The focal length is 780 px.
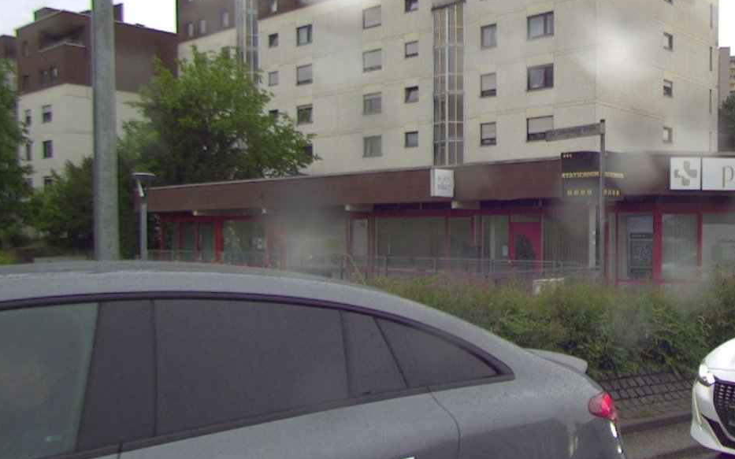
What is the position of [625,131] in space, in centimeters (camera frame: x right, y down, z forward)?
(1403, -517, 4112)

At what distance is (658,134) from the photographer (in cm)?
4369

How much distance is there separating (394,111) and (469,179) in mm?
27115

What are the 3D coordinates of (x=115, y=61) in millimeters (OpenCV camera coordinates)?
(-1849, -1210, 6355)

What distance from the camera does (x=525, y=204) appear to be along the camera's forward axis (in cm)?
2374

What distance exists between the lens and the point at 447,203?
1043 inches

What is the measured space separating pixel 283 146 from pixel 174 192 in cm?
1131

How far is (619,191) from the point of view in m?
19.9

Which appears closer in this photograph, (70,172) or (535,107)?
(535,107)

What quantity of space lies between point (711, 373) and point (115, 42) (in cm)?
512

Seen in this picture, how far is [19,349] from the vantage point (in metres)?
2.33

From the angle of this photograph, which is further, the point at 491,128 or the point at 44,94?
the point at 44,94

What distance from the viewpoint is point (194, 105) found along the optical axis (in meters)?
42.9

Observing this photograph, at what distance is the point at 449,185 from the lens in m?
24.2

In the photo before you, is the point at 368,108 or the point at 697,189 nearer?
the point at 697,189

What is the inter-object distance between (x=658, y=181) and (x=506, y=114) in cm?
2485

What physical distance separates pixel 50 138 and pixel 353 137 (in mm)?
26614

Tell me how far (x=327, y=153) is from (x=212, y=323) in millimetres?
53407

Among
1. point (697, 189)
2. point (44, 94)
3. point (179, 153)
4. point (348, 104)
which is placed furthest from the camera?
point (44, 94)

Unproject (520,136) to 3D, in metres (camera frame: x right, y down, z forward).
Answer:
(8.52, -4.99, 42.87)

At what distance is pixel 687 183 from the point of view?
62.7 feet

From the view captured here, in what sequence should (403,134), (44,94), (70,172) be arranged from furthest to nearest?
(44,94) → (70,172) → (403,134)

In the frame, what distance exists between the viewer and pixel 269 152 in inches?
1706
